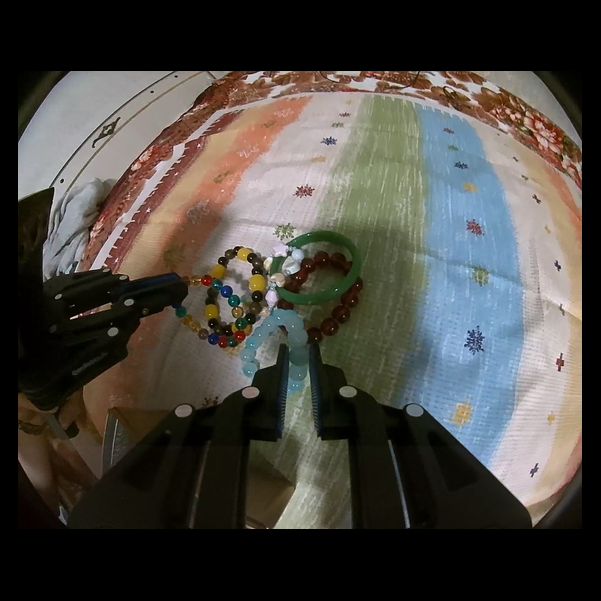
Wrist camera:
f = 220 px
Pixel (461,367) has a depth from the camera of 0.13 meters.
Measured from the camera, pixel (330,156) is 0.23 meters away.
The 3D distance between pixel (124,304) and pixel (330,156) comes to 0.27 meters.
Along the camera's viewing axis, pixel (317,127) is 0.27 meters out.
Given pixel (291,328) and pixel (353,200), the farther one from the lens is pixel (353,200).
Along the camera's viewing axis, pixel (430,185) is 0.19 meters out.
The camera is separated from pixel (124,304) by 0.10 meters.
